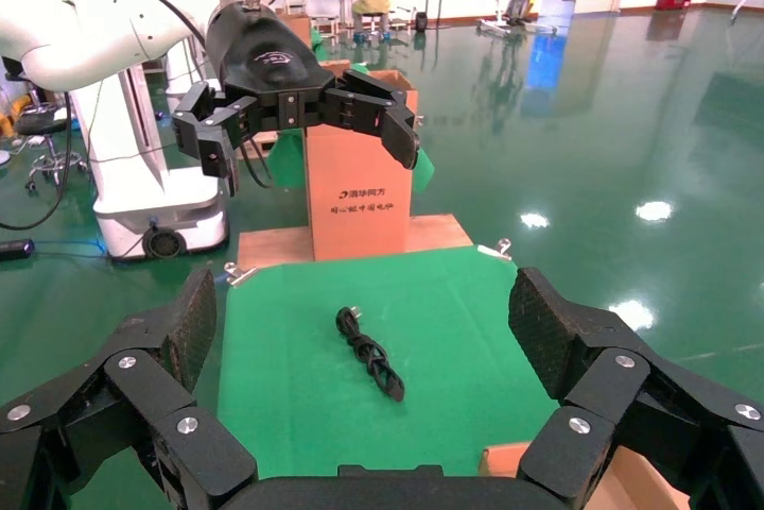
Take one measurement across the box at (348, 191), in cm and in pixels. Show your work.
True size ~ 39.1 cm
Endpoints: (309, 193), (411, 188)
Size in pixels = sqrt((411 - 309)**2 + (193 - 188)**2) = 102 px
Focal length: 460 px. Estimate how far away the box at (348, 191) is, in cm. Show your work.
Depth = focal length * true size / size in pixels = 460 * 39.1 / 102 = 176.3 cm
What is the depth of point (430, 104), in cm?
359.8
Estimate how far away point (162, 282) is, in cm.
207.7
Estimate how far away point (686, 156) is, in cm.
264.5
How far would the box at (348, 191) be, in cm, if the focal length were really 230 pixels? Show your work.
Depth = focal length * true size / size in pixels = 230 * 39.1 / 102 = 88.2 cm
